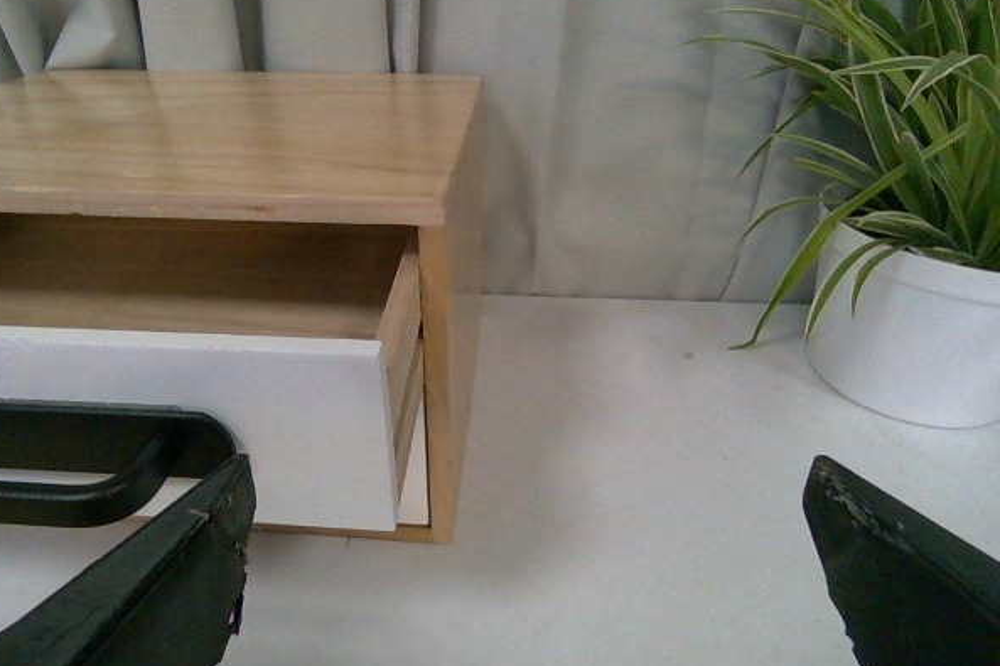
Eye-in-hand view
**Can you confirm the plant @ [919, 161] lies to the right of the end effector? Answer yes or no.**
yes

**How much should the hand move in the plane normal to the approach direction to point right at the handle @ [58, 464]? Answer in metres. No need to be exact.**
left by 0.15 metres, down by 0.09 metres

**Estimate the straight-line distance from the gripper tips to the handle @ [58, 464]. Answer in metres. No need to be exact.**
0.20 metres

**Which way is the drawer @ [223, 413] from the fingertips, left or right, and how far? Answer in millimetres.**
left by 86 millimetres

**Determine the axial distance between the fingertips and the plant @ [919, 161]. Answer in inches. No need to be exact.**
13 inches

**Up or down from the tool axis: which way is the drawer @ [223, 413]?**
down

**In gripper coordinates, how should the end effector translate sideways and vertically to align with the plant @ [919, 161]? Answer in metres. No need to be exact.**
right by 0.28 metres, down by 0.05 metres

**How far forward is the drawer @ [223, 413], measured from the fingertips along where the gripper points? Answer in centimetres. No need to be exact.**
10 centimetres

